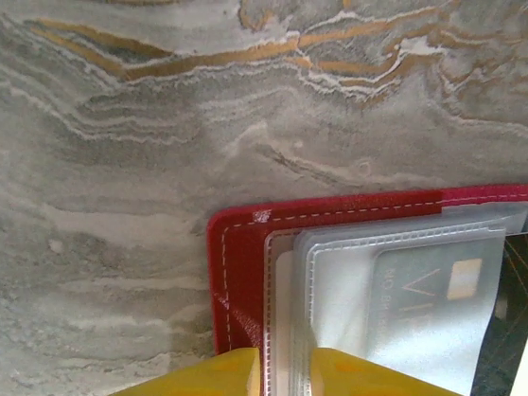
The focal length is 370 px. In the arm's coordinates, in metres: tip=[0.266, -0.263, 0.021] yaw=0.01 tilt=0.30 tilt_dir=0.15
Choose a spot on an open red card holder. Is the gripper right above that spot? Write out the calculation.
Open red card holder: pixel (238, 285)
Spot straight below the gripper: (281, 359)
Error right in the picture ≈ -0.010 m
Error up in the picture ≈ 0.022 m
Picture right, in the arm's axes = (cos(yaw), sin(yaw)) = (cos(0.01), sin(0.01)) = (1.000, 0.010)
Picture up, in the arm's axes = (-sin(yaw), cos(yaw)) = (-0.010, 1.000)
Move = error right * picture right + error up * picture up = -0.010 * (1.000, 0.010) + 0.022 * (-0.010, 1.000) = (-0.010, 0.022) m
Target = tip + move = (0.266, -0.263) + (-0.010, 0.022) = (0.256, -0.241) m
Distance to move = sqrt((-0.010)^2 + 0.022^2) = 0.024 m
Lined up (within 0.02 m)? 0.024 >= 0.02, so no
